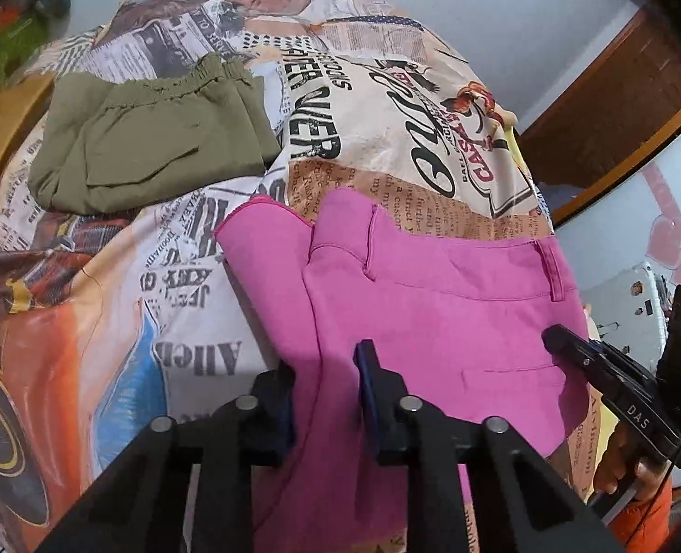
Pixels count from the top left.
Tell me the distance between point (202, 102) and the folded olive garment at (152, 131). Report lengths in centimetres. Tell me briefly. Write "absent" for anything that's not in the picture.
roughly 6.1 centimetres
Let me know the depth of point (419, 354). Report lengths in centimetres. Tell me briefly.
I'd estimate 13.1 centimetres.
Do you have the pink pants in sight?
Yes
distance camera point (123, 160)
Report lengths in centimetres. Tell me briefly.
It's roughly 19.0 centimetres from the lens.
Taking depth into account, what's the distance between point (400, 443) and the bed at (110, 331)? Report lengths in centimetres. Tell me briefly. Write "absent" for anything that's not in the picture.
~19.3 centimetres
